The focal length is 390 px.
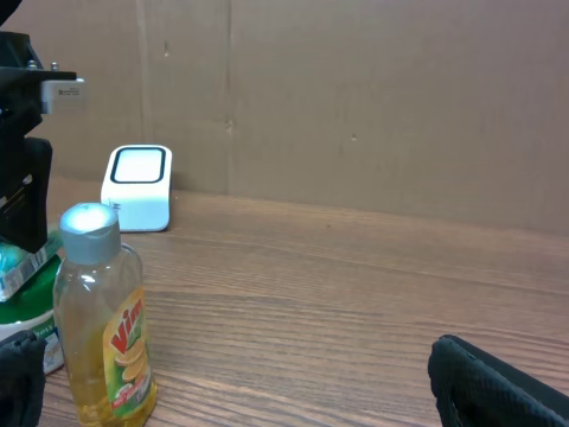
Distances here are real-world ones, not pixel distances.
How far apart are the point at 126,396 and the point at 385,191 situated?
0.481 metres

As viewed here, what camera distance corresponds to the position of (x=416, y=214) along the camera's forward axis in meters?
0.624

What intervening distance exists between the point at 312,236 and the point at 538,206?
339 mm

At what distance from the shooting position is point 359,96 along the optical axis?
1.843ft

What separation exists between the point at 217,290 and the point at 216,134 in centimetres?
29.2

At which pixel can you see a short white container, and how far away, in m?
[14, 314], 0.252 m

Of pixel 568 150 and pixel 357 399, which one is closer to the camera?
pixel 357 399

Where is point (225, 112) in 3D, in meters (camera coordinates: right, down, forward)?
(-0.092, -0.159, 0.595)

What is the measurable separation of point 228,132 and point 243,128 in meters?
0.026

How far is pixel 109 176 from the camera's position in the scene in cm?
50.5

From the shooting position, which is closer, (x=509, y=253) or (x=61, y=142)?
(x=509, y=253)

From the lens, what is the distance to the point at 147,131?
2.049 feet

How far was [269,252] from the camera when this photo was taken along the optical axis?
49.1cm

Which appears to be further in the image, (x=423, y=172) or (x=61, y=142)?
(x=61, y=142)

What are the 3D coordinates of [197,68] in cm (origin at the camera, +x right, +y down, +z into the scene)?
(-13.3, -22.1, 57.3)

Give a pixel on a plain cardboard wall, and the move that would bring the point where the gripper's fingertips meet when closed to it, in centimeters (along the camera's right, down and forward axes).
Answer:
(406, 107), offset (18.0, -18.5, 46.6)

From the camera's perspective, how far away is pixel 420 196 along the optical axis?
24.05 inches

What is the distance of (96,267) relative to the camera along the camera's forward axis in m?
0.203

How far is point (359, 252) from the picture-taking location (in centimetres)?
50.9
